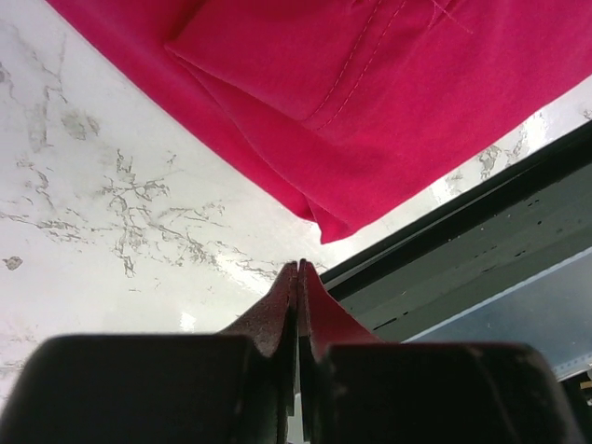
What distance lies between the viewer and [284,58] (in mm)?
120

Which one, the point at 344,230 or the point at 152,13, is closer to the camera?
the point at 152,13

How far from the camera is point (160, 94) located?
13.7cm

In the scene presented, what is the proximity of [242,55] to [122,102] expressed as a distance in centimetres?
5.9

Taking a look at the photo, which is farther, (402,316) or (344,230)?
(402,316)

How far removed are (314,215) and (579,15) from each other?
0.457 ft

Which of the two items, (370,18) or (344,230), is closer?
(370,18)

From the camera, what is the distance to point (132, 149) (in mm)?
162

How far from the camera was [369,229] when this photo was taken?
238 millimetres

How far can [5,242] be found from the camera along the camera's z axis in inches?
7.09

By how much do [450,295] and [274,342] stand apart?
283mm

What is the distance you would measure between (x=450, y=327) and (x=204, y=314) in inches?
9.69

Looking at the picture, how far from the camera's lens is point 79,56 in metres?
0.132

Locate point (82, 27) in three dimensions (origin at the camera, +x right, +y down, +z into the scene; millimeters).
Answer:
(-70, -64, 120)

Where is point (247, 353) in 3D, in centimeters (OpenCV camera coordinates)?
(-0.5, 1.4, 3.8)

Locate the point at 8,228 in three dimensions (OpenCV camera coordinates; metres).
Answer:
(-0.137, 0.003, 0.175)

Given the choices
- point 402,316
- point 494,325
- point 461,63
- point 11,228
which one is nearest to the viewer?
point 461,63

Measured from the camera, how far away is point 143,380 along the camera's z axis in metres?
0.032

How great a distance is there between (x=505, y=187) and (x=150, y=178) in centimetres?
22.0

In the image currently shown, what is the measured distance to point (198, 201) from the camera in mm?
190

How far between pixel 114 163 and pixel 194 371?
15.6 cm

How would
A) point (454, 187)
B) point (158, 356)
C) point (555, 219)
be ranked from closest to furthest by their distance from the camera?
point (158, 356), point (454, 187), point (555, 219)

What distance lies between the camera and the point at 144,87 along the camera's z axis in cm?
13.6
